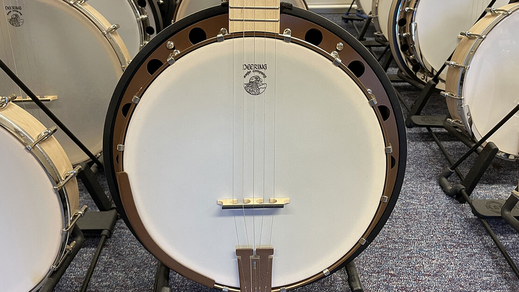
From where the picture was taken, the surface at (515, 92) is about 93.1 cm away.
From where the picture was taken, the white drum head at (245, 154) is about 61.5 cm away.
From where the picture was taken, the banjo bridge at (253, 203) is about 62.6 cm away.
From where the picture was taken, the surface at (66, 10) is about 81.7 cm away.
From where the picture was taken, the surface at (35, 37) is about 84.1 cm away.
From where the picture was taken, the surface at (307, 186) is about 62.7 cm away.
